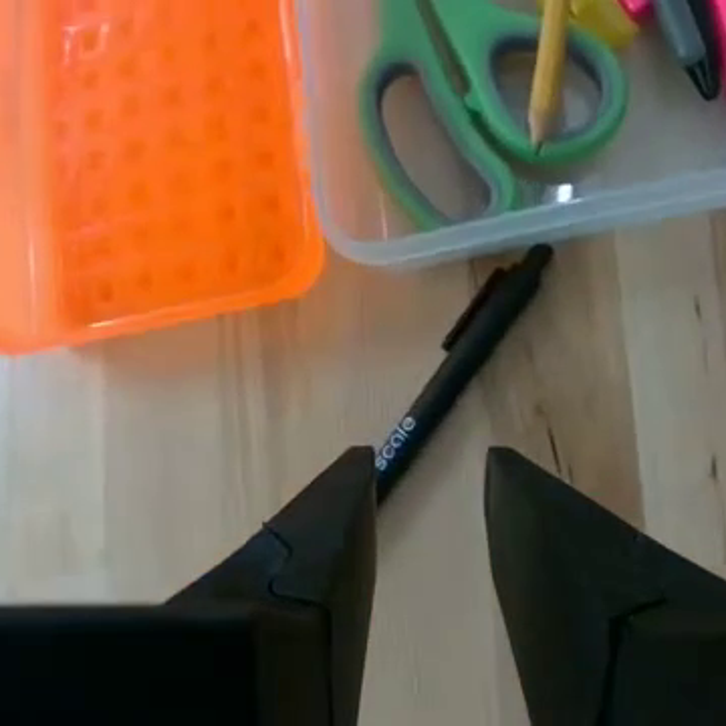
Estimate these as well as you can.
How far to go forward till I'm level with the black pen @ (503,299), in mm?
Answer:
92 mm
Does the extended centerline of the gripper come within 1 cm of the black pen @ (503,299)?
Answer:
no
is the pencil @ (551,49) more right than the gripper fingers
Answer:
yes
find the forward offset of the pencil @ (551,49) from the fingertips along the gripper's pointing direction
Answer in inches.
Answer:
4.2 in
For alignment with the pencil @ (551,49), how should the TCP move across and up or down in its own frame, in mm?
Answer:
38 mm to the right, 78 mm up
